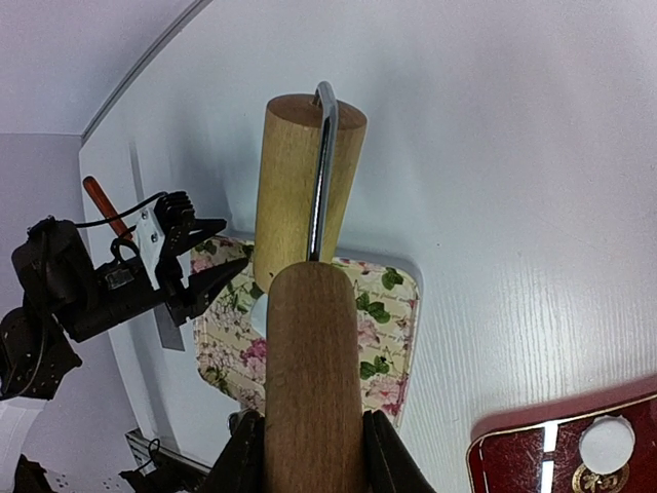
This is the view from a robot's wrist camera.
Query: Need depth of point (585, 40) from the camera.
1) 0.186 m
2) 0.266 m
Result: 1) 0.186 m
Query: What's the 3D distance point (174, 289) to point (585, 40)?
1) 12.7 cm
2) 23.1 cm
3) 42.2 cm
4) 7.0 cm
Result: 3) 42.2 cm
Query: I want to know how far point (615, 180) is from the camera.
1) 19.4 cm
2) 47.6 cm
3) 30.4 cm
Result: 1) 19.4 cm
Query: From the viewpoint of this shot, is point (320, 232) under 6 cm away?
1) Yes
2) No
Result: 2) No
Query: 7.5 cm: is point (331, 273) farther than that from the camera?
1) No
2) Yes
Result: 2) Yes
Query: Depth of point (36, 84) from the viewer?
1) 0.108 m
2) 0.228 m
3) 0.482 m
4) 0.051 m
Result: 3) 0.482 m
